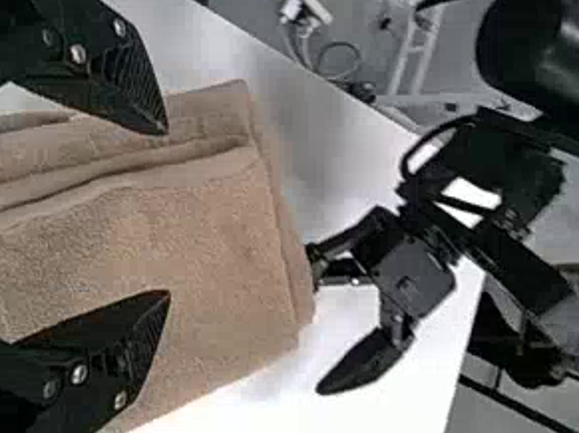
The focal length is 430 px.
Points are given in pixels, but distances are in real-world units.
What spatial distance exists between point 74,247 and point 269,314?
0.14 meters

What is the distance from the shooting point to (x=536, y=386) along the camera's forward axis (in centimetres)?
176.5

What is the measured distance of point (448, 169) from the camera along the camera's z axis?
0.36 m

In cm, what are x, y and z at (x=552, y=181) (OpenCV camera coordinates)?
(18.7, -2.5, 29.1)

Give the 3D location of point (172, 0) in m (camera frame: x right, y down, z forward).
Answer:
(-0.079, -0.147, 0.297)

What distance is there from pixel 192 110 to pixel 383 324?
0.24m

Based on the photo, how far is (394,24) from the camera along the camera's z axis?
62.83 inches

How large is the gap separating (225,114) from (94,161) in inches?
3.62

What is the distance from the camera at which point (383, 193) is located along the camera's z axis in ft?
1.51

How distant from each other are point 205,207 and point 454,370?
0.50 m

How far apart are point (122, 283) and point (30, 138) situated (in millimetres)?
102

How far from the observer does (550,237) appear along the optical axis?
114.11 inches

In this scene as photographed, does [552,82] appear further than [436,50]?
No

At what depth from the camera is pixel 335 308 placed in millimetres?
446

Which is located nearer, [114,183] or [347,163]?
[114,183]

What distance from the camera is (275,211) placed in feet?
1.06

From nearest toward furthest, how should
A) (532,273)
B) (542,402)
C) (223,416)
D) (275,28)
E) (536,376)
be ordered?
1. (532,273)
2. (223,416)
3. (275,28)
4. (536,376)
5. (542,402)

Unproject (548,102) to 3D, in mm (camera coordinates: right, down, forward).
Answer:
(186, -82, 292)

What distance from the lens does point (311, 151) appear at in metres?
0.39

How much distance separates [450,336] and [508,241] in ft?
1.26

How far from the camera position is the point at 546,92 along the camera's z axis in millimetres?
281

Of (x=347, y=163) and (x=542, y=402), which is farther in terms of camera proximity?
(x=542, y=402)

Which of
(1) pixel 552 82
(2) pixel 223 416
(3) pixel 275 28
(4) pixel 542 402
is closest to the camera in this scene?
(1) pixel 552 82
